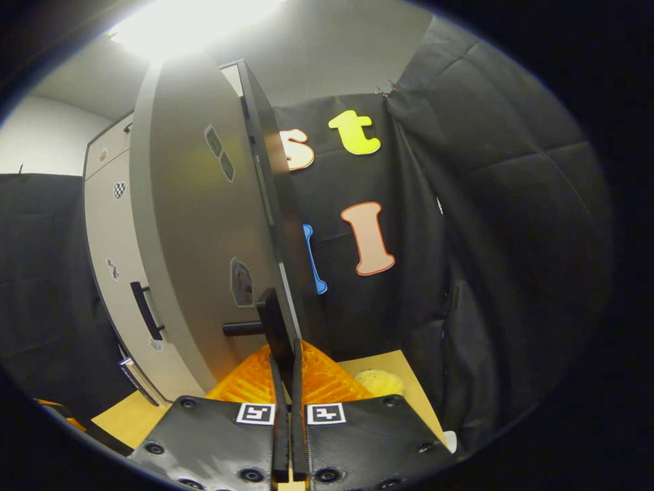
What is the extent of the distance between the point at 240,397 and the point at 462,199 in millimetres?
866

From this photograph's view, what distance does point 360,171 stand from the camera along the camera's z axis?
0.879m

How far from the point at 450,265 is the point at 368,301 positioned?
1.358ft

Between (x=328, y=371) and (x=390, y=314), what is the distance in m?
0.896

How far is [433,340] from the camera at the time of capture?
870mm

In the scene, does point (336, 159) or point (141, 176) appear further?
point (336, 159)

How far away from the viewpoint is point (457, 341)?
0.771 metres

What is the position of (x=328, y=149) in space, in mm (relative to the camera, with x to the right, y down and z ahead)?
(19, -462, 858)

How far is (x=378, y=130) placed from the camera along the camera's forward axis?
2.957 ft

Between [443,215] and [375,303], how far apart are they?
51.8 centimetres

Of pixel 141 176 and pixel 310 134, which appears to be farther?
pixel 310 134

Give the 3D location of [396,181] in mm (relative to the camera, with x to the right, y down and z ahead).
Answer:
(317, -321, 909)

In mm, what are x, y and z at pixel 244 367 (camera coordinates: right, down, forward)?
(-44, 78, 99)

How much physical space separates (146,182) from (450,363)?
46.21 inches

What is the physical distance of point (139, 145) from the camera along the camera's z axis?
0.082 m

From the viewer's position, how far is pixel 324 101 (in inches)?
34.16

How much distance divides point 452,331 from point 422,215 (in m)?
0.608

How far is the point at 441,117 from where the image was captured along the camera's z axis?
58.5 centimetres

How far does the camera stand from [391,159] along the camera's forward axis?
0.907 m

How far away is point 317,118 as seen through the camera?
857mm

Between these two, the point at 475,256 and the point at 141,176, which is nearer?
the point at 141,176
